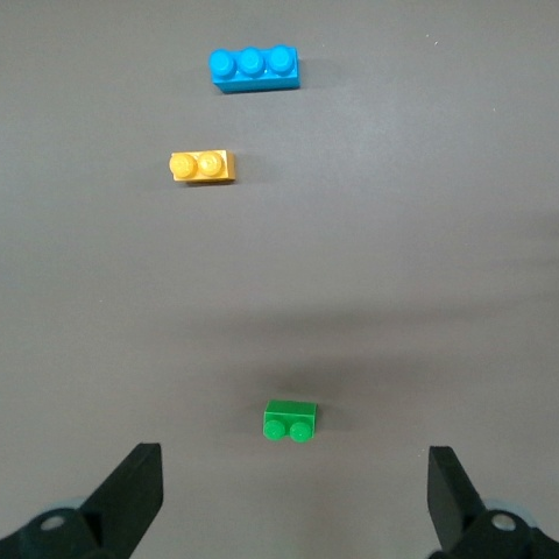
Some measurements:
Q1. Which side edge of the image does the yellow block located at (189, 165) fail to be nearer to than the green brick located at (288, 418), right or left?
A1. right

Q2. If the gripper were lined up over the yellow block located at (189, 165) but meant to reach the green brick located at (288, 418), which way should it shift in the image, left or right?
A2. right

